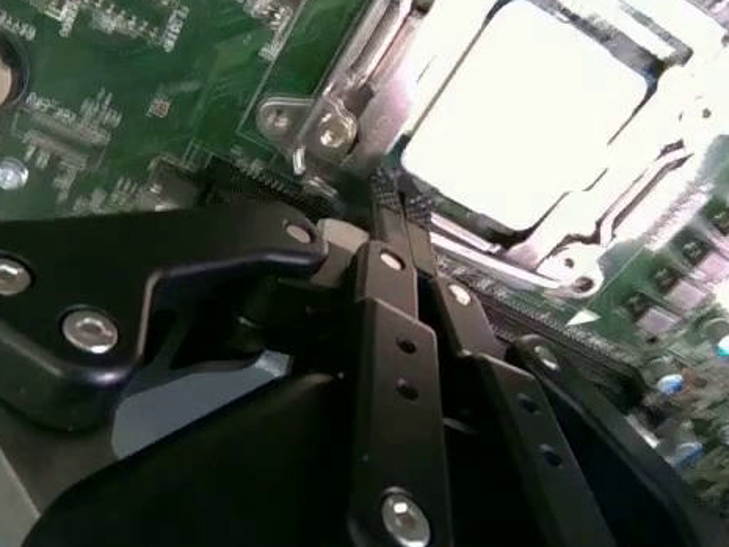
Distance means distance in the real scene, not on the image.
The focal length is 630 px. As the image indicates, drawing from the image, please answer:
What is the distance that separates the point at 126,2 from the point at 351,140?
0.188 feet

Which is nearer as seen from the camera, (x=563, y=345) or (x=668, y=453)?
(x=563, y=345)

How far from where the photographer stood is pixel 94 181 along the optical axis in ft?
0.501

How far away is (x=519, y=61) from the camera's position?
132 mm

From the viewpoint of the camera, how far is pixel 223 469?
67 millimetres

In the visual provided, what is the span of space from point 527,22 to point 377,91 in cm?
3.4

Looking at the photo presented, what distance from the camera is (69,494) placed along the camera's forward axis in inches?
2.28

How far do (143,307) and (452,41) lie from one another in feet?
0.286

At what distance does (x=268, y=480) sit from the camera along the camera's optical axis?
0.069m

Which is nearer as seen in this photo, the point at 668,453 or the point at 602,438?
the point at 602,438

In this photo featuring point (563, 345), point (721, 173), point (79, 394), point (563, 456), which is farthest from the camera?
point (563, 345)

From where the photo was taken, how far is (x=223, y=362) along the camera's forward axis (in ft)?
0.357

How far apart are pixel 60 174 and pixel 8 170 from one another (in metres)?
0.013

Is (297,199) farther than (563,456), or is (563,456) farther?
(297,199)

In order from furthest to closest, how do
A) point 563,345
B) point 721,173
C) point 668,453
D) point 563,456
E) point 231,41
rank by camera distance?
point 668,453 > point 563,345 > point 721,173 > point 231,41 > point 563,456

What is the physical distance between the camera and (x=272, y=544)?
0.063 m

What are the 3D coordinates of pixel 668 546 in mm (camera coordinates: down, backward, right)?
(38, -89, 42)

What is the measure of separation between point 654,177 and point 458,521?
109 millimetres

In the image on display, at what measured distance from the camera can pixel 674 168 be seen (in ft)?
0.497

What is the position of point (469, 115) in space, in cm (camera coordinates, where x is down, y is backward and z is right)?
(-3.5, -13.8, 2.3)

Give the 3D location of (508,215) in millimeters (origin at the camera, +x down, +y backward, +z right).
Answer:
(-14, -153, 35)

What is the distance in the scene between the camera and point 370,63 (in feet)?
0.436

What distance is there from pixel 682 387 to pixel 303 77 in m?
0.147
